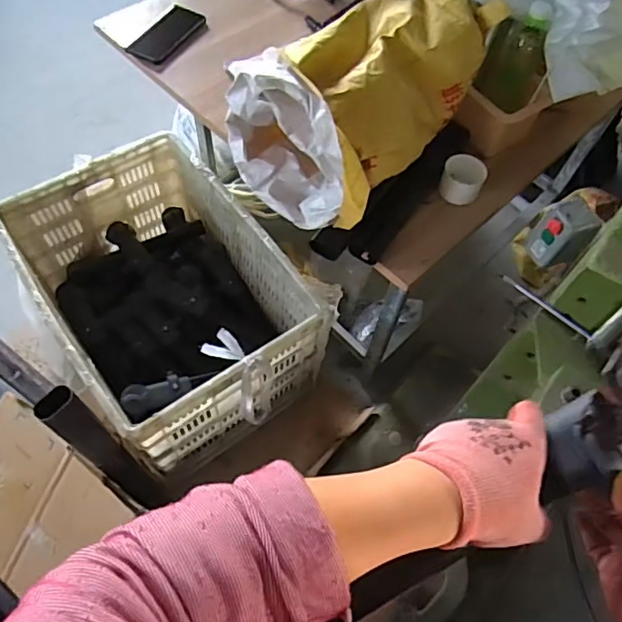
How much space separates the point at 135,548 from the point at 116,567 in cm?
1.2

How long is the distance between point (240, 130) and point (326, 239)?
0.20 metres

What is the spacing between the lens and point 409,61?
755 mm

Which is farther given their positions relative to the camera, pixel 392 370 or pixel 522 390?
pixel 392 370

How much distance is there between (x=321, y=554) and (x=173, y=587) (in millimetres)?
75

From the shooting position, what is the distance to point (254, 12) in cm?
109.0

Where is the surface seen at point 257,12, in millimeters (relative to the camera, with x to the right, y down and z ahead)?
(-109, -607, 1090)

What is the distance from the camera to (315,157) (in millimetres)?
696

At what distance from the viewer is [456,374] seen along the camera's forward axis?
4.874ft

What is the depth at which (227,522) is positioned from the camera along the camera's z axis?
278 millimetres

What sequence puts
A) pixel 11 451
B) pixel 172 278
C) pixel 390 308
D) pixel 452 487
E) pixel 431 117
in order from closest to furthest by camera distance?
1. pixel 452 487
2. pixel 431 117
3. pixel 11 451
4. pixel 390 308
5. pixel 172 278

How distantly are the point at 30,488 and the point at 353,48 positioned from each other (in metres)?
0.84

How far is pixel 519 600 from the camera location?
4.077 ft

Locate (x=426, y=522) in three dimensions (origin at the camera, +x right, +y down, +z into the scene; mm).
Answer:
(67, 122, 308)

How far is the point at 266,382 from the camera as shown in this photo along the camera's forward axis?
1204 mm

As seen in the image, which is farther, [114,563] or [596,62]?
[596,62]

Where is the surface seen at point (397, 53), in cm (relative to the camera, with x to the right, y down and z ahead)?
(12.1, -36.0, 74.7)

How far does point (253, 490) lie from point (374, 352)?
102.4 cm

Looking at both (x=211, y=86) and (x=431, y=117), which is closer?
(x=431, y=117)

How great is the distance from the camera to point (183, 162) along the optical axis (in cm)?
140.2

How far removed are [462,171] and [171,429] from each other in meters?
0.74

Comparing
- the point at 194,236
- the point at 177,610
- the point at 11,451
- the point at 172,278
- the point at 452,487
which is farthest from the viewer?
the point at 194,236

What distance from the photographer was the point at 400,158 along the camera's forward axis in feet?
2.48
